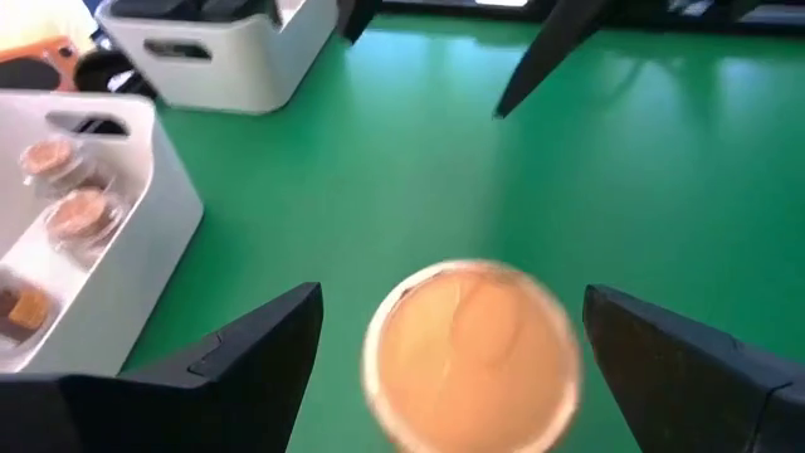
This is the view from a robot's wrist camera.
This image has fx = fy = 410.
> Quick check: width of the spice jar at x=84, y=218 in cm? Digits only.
3.4
